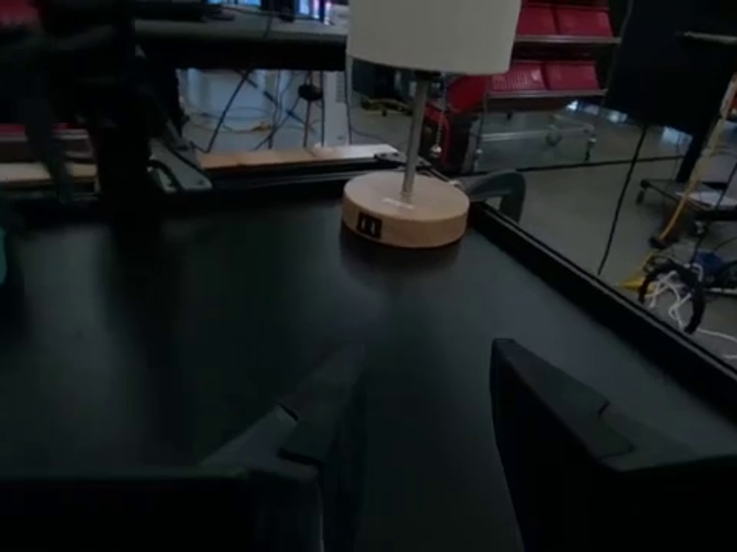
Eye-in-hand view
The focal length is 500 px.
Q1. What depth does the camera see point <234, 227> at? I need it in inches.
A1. 20.6 in

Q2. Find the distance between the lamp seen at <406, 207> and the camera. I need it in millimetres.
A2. 527 mm

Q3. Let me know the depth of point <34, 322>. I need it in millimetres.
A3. 360 mm

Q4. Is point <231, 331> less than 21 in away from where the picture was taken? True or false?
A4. true

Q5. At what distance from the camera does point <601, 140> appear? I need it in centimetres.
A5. 375.5 cm

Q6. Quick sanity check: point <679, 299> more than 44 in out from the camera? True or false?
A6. true

